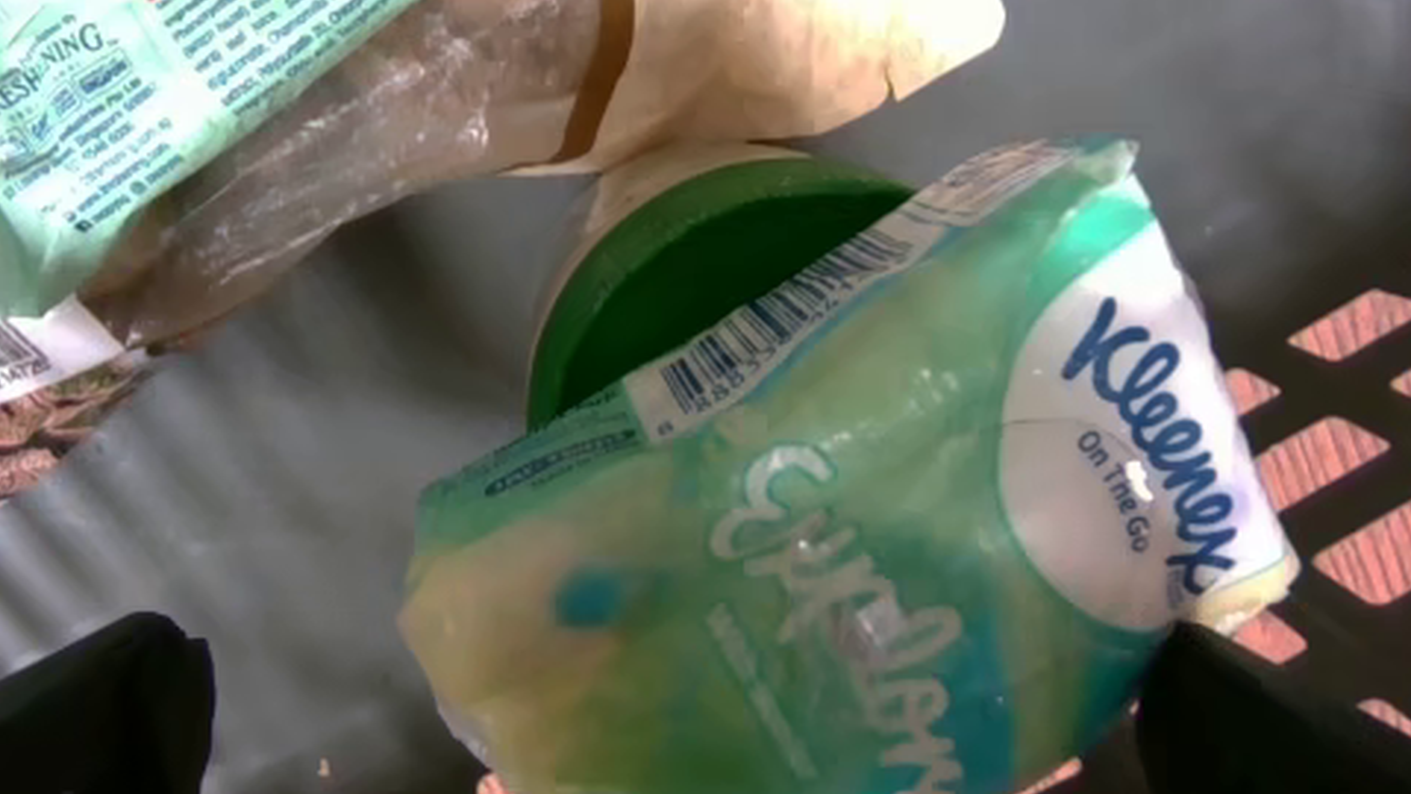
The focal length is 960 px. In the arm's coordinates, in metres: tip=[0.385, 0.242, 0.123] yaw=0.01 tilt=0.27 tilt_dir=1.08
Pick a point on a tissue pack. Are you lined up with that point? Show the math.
Tissue pack: at (886, 542)
Spot straight below the gripper: (643, 672)
Offset right in the image ≈ 0.019 m
Offset up in the image ≈ 0.019 m
Image right, in the arm's axes = (cos(yaw), sin(yaw)) = (cos(0.01), sin(0.01)) = (1.000, 0.010)
Image up, in the arm's axes = (-sin(yaw), cos(yaw)) = (-0.010, 1.000)
Move = offset right × image right + offset up × image up = 0.019 × (1.000, 0.010) + 0.019 × (-0.010, 1.000) = (0.019, 0.019) m
Goal = tip + move = (0.385, 0.242) + (0.019, 0.019) = (0.404, 0.261) m
Distance to move = √(0.019² + 0.019²) = 0.027 m
Lined up (within 0.02 m)? 0.027 ≥ 0.02, so no
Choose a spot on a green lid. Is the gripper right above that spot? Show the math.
Green lid: at (651, 277)
Spot straight below the gripper: (643, 672)
Offset right in the image ≈ 0.002 m
Offset up in the image ≈ 0.037 m
Image right, in the arm's axes = (cos(yaw), sin(yaw)) = (cos(0.01), sin(0.01)) = (1.000, 0.010)
Image up, in the arm's axes = (-sin(yaw), cos(yaw)) = (-0.010, 1.000)
Move = offset right × image right + offset up × image up = 0.002 × (1.000, 0.010) + 0.037 × (-0.010, 1.000) = (0.002, 0.037) m
Goal = tip + move = (0.385, 0.242) + (0.002, 0.037) = (0.387, 0.279) m
Distance to move = √(0.002² + 0.037²) = 0.037 m
Lined up (within 0.02 m)? 0.037 ≥ 0.02, so no
